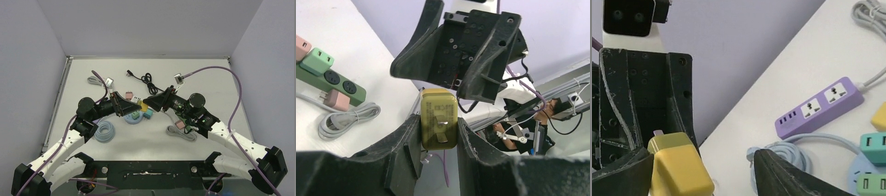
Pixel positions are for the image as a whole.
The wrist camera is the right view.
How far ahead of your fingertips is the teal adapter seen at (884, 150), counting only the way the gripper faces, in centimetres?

about 9.0 centimetres

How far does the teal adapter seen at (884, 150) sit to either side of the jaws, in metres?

right by 0.207 metres

